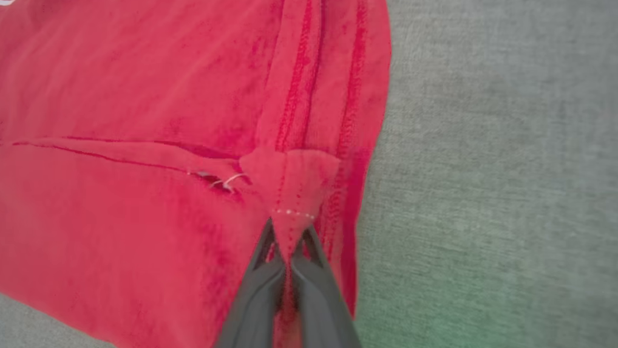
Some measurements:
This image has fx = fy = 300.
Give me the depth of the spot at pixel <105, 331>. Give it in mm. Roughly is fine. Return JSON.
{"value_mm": 130}
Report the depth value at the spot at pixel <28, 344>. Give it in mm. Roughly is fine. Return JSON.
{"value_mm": 145}
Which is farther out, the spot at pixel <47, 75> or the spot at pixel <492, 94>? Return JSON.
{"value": "spot at pixel <47, 75>"}
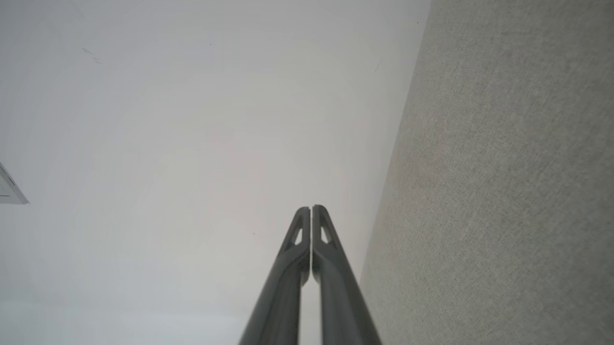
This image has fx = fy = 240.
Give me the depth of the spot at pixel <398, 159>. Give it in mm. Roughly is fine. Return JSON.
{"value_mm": 367}
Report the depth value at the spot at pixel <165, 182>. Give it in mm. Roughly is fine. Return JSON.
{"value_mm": 573}
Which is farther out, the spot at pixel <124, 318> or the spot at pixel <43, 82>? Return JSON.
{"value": "spot at pixel <124, 318>"}
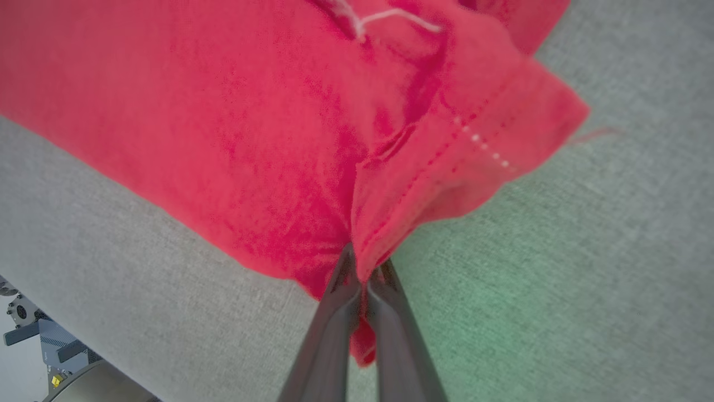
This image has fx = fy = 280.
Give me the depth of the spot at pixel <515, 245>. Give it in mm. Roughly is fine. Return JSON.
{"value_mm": 90}
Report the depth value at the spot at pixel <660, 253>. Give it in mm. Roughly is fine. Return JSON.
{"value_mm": 84}
